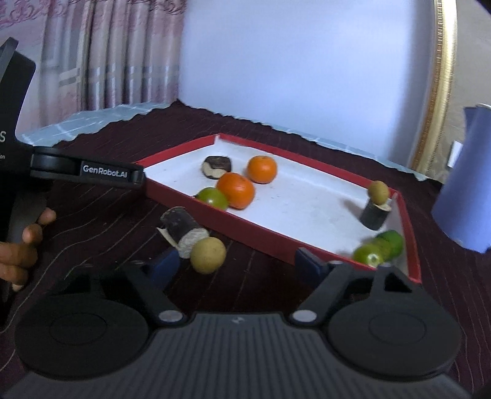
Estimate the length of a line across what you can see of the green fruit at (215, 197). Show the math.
Real size ~ 2.9 cm
Endpoints: (200, 191), (228, 203)
Size in the image = sqrt((228 - 200)**2 + (203 - 191)**2) = 30 px
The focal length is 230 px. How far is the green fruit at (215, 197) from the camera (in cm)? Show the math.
Distance from the camera = focal length * real size / size in the image = 230 * 2.9 / 30 = 22.2 cm
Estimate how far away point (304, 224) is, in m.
0.241
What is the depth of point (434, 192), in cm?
38.5
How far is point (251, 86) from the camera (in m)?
0.944
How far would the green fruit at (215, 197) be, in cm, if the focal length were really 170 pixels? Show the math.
Distance from the camera = focal length * real size / size in the image = 170 * 2.9 / 30 = 16.4 cm
